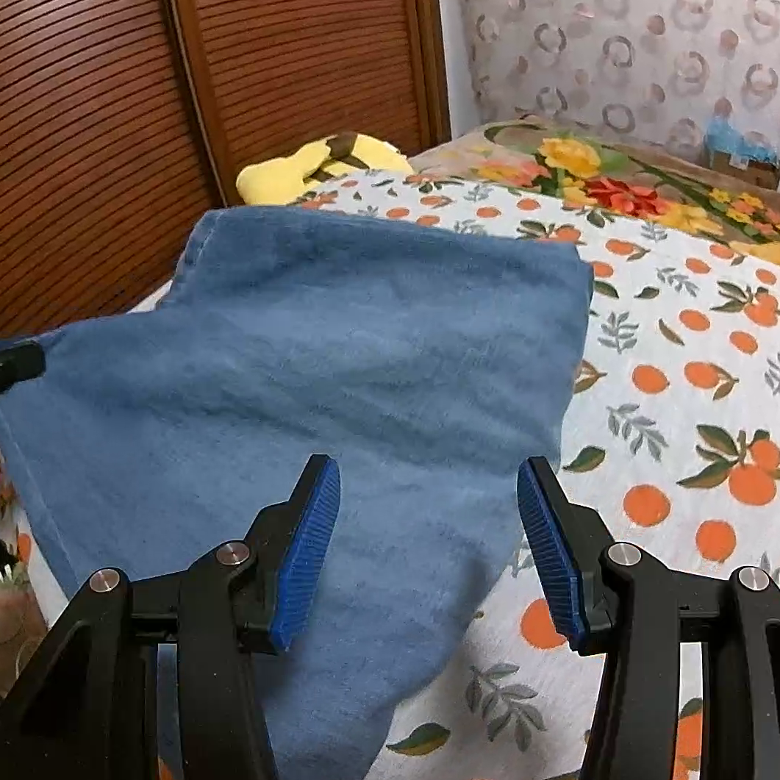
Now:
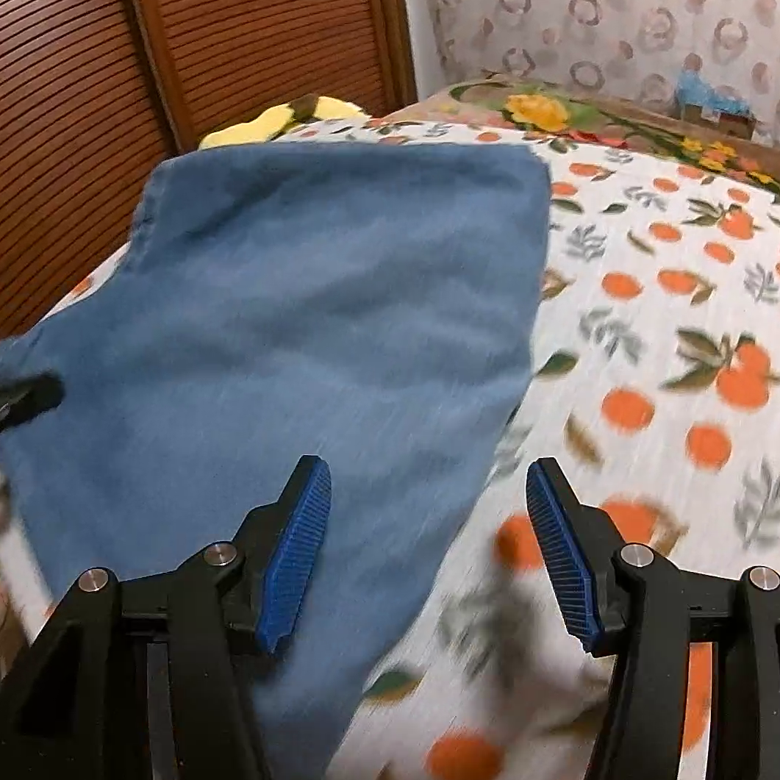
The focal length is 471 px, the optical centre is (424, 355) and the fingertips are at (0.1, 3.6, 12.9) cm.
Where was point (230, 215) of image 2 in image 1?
[273, 274]
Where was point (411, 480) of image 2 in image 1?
[435, 552]
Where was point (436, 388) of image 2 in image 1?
[465, 472]
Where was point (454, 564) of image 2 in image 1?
[479, 639]
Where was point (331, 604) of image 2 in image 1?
[351, 646]
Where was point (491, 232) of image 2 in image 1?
[533, 330]
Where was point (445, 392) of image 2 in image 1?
[474, 477]
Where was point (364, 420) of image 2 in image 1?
[393, 492]
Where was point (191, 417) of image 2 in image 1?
[219, 464]
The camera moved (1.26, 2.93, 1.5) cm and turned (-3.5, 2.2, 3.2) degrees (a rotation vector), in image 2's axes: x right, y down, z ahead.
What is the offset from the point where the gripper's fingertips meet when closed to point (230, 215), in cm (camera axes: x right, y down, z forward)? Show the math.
In image 1: (273, 274)
Lens distortion: too large to triangulate
Depth ≈ 25.1 cm
Right of the camera ≈ -11.4 cm
Down from the camera ≈ -8.3 cm
From the fingertips = (right, down, depth) − fingertips = (-11.4, -8.3, 25.1) − (0.1, 3.6, 12.9) = (-11.5, -11.9, 12.2) cm
Would closing now pinch that exact spot? no
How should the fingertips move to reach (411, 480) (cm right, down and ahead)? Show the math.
In image 1: (435, 552)
Lens distortion: too large to triangulate
Depth ≈ 15.9 cm
Right of the camera = (x − centre x) × depth ÷ focal length = (411 − 424) × 15.9 ÷ 471 = -0.4 cm
Down from the camera = (y − centre y) × depth ÷ focal length = (480 − 355) × 15.9 ÷ 471 = 4.2 cm
From the fingertips = (right, down, depth) − fingertips = (-0.4, 4.2, 15.9) − (0.1, 3.6, 12.9) = (-0.5, 0.6, 3.0) cm
Would closing now pinch that exact spot? no
